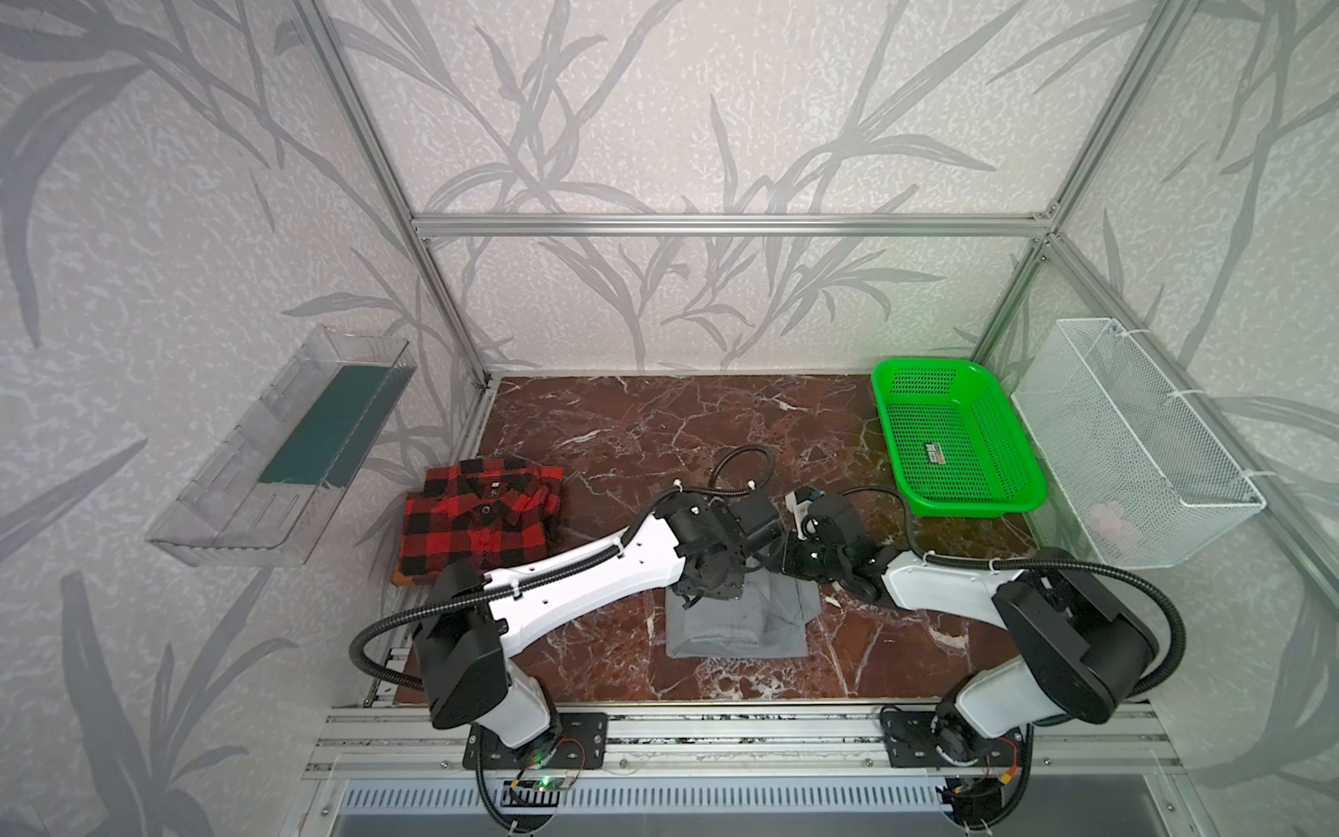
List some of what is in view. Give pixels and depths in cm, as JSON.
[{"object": "green plastic basket", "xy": [957, 448], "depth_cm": 110.9}, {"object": "red black plaid folded shirt", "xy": [470, 507], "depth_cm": 90.9}, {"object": "aluminium front rail", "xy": [344, 741], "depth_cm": 76.9}]
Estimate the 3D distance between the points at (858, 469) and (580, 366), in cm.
70.4
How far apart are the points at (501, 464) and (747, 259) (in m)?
0.638
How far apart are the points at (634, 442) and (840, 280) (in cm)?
56.6
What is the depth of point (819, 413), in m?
1.173
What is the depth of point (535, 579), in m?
0.444
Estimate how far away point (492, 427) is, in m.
1.161
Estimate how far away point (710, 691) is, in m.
0.805
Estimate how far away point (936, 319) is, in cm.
118.3
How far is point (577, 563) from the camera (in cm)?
46.5
